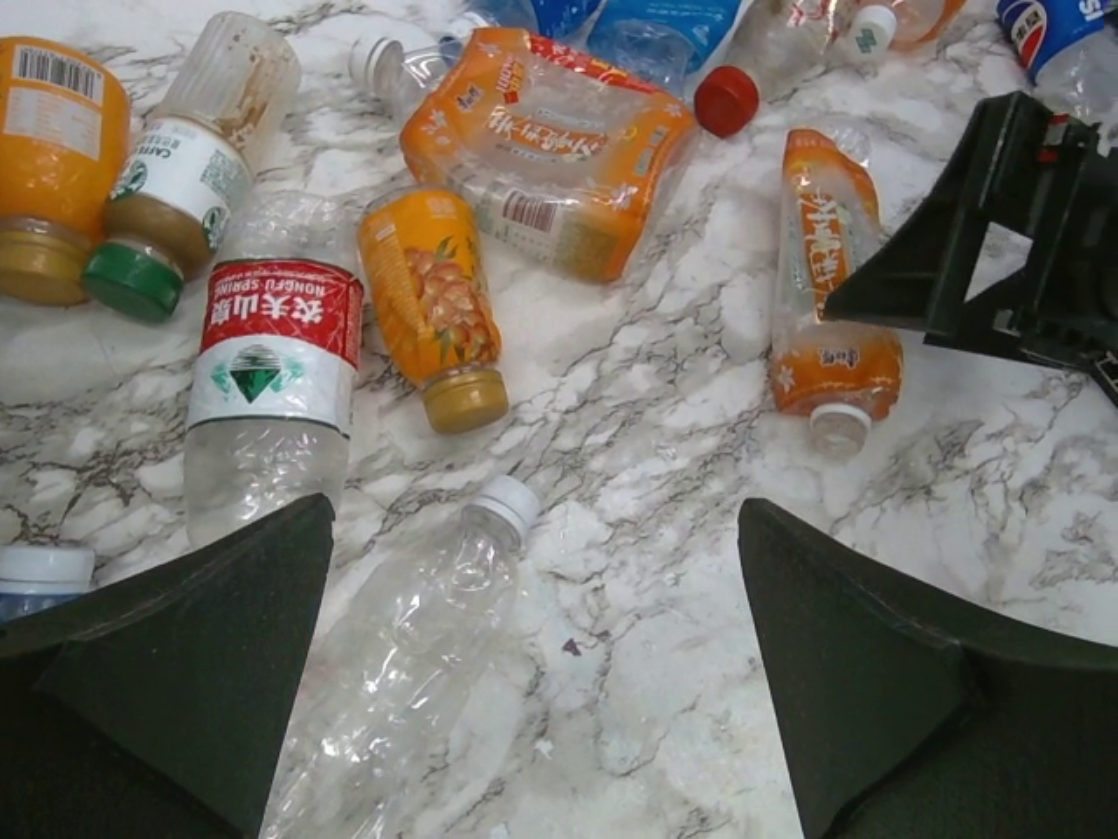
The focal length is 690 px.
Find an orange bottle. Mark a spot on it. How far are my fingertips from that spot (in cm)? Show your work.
Where the fingertips would meet: at (533, 515), depth ≈ 14.9 cm
Orange bottle: at (63, 105), depth ≈ 32.0 cm
Ahead = object depth - fingertip depth = 32.0 - 14.9 = 17.1 cm
Right of the fingertips ≈ -23.0 cm
Down from the fingertips ≈ -17.1 cm
Total distance = sqrt(ahead^2 + right^2 + down^2) = sqrt(17.1^2 + (-23.0)^2 + (-17.1)^2) = 33.4 cm
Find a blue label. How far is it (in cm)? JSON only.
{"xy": [1042, 27], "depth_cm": 52.2}
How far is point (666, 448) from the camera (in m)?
0.376
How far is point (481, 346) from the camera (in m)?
0.323
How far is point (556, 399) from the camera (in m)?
0.374
